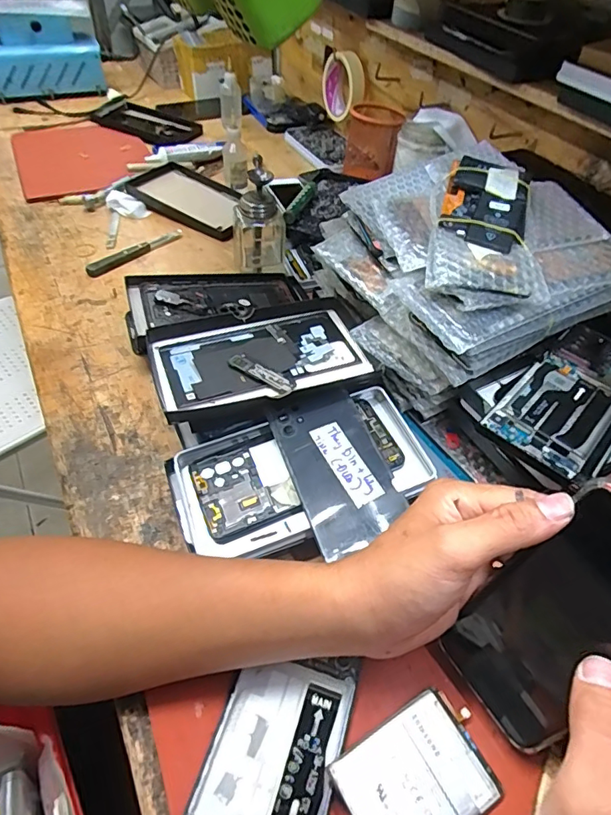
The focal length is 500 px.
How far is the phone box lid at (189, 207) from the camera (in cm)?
70.5
